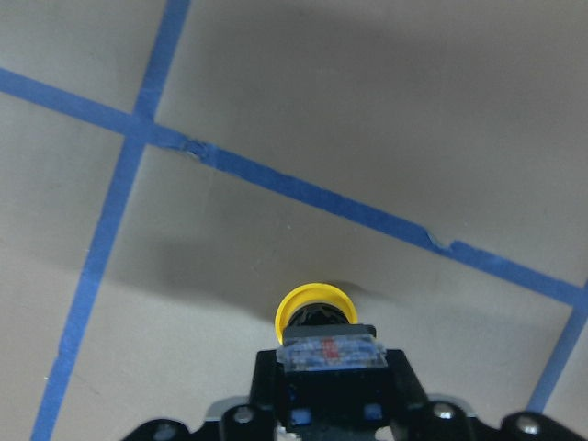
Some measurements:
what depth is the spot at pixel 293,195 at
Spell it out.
Twenty centimetres.
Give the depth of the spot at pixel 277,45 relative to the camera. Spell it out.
Nineteen centimetres.
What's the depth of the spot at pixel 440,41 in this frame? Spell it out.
Twenty centimetres.
